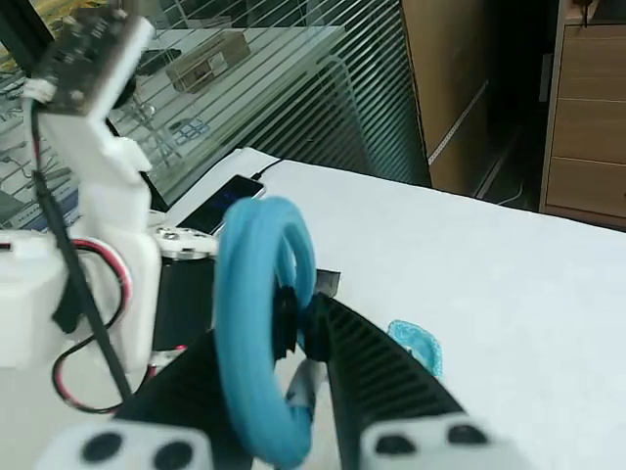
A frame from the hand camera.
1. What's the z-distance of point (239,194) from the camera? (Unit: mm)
668 mm
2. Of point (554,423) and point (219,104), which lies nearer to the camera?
point (554,423)
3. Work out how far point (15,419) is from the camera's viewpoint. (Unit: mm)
522 mm
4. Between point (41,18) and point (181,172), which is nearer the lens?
point (41,18)
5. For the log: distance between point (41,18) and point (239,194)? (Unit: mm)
331 mm
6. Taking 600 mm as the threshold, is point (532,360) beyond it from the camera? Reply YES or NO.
NO
